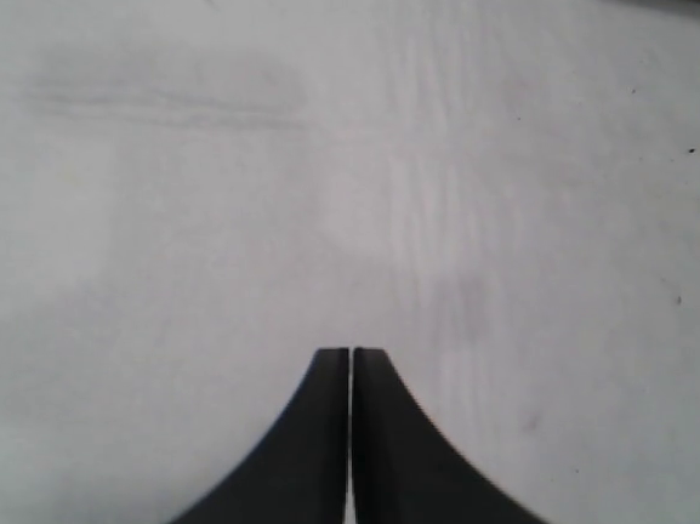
Operator: Guess how far the spot at column 297, row 0 is from the lens. (in inches)
Robot: 9.2 inches
Operator: How distant is the spot at column 90, row 283 from the spot at column 632, row 244 (inches)?
Robot: 8.5 inches
Operator: Distance of the spot at column 632, row 244 from the lens (inches)?
Robot: 10.3 inches
Operator: Is the spot at column 50, row 386 less than 5 inches away from where the picture was taken? Write 1 for yes and 0 for no.
Robot: 0
Operator: How far away does the spot at column 34, row 80 sit from the point where this was shot (inches)?
Robot: 7.7 inches
